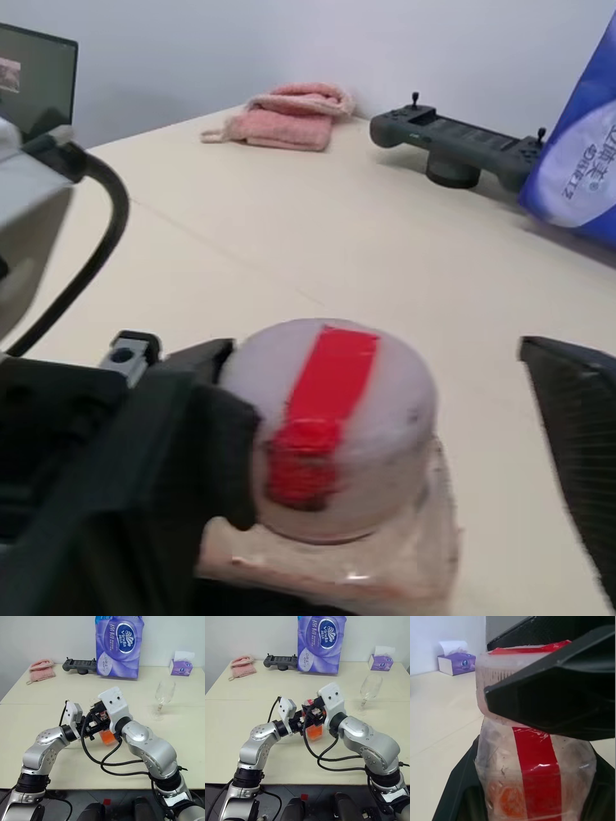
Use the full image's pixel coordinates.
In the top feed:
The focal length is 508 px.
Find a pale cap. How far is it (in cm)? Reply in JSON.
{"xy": [331, 424], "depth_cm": 8.3}
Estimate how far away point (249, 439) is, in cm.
8.2
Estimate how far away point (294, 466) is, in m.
0.082
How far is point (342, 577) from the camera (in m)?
0.113
